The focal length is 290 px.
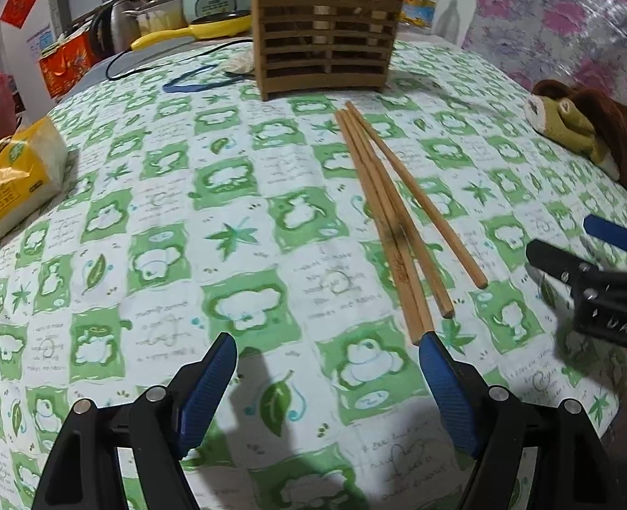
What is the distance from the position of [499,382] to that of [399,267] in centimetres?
8.6

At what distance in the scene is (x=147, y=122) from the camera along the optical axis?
0.772 feet

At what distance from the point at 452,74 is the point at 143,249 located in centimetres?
47.4

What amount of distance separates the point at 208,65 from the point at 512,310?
442mm

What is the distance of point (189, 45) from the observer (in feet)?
1.438

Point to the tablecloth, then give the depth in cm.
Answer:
(235,233), 16.3 cm

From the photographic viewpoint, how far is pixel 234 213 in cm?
17.1

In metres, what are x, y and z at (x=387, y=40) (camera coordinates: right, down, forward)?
(0.074, -0.228, 0.232)

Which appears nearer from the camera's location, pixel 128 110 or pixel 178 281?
pixel 178 281

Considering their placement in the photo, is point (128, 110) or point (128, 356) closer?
point (128, 356)

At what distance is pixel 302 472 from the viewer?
0.095 m

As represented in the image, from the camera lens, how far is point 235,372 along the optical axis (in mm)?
120

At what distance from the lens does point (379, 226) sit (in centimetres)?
16.7

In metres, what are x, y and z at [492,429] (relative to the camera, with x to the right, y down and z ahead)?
(0.047, 0.047, 0.054)

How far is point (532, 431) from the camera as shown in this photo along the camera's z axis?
5.2 cm

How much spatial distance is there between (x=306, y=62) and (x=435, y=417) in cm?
30.2

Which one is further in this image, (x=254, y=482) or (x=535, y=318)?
(x=535, y=318)

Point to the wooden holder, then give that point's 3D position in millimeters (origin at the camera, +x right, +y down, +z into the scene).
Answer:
[325,46], at (9, -204, 225)

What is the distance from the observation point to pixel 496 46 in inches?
19.13
